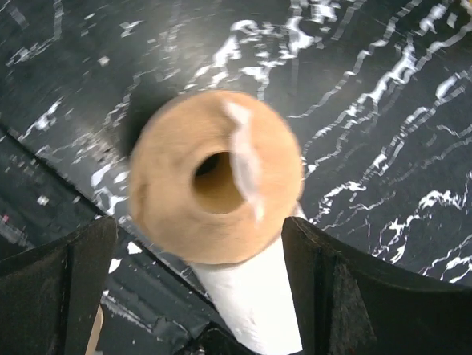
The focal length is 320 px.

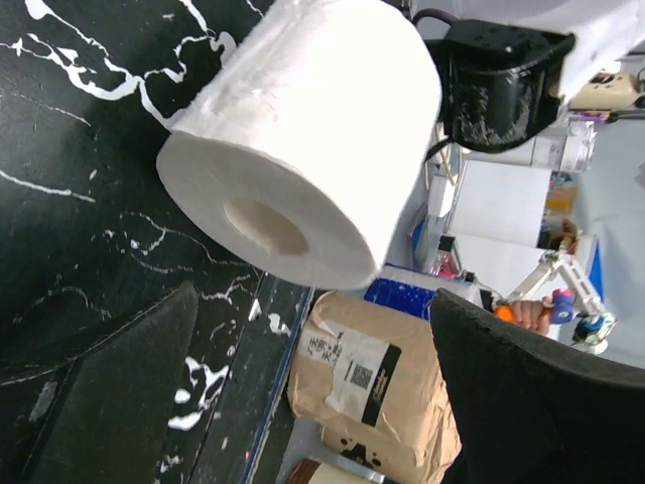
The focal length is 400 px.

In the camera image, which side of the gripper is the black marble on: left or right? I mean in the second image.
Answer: Left
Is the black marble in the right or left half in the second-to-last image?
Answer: Right
